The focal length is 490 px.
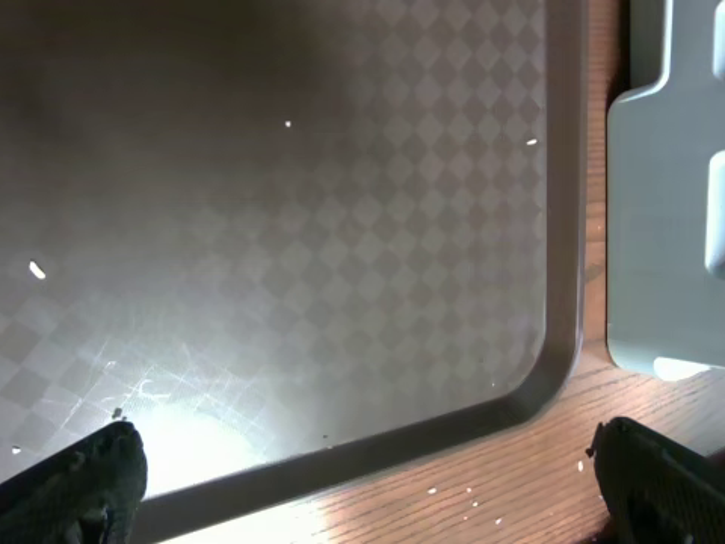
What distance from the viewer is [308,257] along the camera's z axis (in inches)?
8.56

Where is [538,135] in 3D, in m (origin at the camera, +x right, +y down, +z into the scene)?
(0.094, -0.073, 0.262)

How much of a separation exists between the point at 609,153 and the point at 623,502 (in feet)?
0.82

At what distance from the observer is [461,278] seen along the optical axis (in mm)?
253

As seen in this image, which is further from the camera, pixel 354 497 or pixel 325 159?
pixel 354 497

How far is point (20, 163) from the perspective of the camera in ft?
0.55

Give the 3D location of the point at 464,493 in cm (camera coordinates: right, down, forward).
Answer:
(5.9, 12.7, 27.9)

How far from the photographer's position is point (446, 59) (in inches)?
9.14

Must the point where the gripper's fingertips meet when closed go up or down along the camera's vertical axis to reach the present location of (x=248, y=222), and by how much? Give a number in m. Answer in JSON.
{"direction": "up", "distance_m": 0.054}

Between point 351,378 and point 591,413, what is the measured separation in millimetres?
179

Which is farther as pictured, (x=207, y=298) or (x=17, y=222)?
(x=207, y=298)

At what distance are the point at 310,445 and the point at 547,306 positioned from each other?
0.500ft

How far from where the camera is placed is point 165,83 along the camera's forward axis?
184 mm

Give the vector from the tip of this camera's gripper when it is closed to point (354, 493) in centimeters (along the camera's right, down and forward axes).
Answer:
(-0.4, 7.8, 15.2)

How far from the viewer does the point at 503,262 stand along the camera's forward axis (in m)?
0.26

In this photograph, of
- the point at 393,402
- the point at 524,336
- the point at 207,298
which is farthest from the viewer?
the point at 524,336

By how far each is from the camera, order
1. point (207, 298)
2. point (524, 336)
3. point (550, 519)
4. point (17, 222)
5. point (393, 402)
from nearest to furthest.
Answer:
point (17, 222), point (207, 298), point (393, 402), point (524, 336), point (550, 519)

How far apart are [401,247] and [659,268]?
6.00 inches

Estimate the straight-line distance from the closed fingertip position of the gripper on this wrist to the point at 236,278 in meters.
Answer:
0.13

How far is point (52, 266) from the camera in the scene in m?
0.18

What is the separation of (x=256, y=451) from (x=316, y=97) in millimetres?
157

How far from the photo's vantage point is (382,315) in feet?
0.78

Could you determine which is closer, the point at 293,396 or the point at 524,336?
the point at 293,396

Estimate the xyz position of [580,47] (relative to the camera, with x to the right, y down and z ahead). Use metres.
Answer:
(0.114, -0.117, 0.254)

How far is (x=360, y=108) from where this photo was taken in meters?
0.22

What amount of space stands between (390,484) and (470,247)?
0.13m

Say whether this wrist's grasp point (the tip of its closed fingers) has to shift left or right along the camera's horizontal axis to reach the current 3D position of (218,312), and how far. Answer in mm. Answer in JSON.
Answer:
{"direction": "left", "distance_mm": 60}
